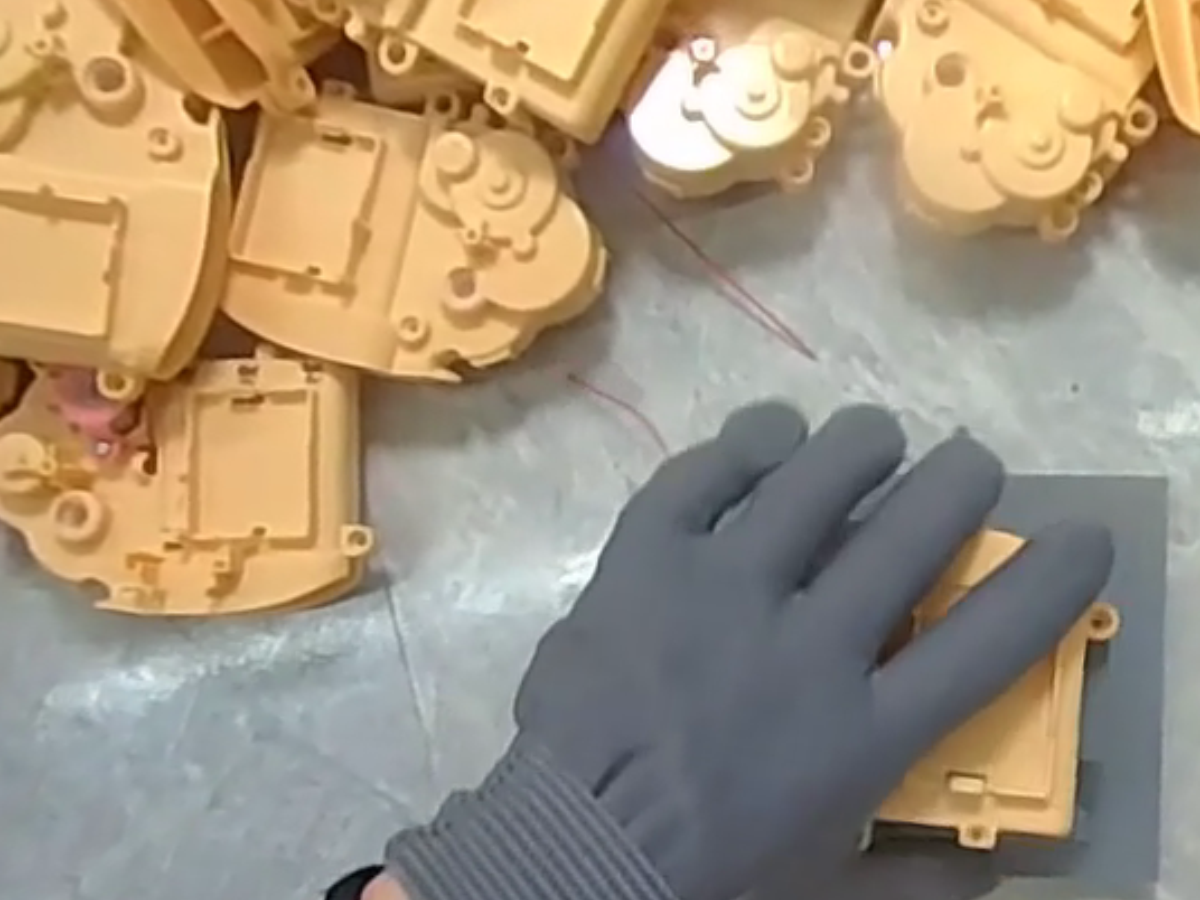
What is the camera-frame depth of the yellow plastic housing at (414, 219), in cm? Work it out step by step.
Edges: (227, 246), (605, 248)
True span across the view: about 10.2 cm
Span in pixels = sqrt((605 - 227)^2 + (248 - 246)^2) = 378 px
Focal length: about 1330 px
Distance = focal length * true span / span in pixels = 1330 * 10.2 / 378 = 35.9 cm
